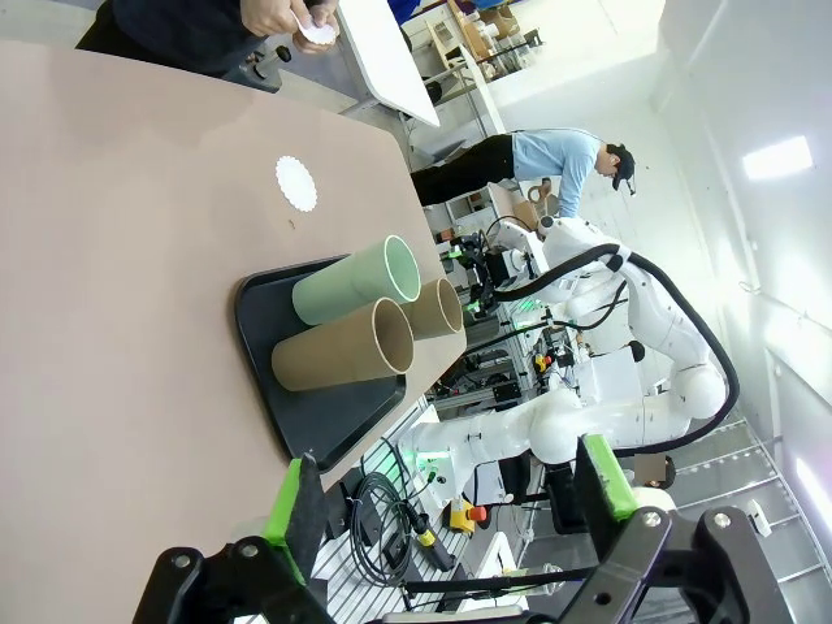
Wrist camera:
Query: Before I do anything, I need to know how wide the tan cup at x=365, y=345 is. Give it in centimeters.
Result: 7.1 centimeters.
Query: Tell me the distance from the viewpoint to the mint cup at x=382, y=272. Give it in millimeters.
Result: 555 millimeters.
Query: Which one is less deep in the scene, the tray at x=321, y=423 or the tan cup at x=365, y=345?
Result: The tan cup.
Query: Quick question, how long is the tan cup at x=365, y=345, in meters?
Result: 0.174 meters.
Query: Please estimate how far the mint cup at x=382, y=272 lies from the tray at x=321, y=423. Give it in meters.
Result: 0.221 meters.
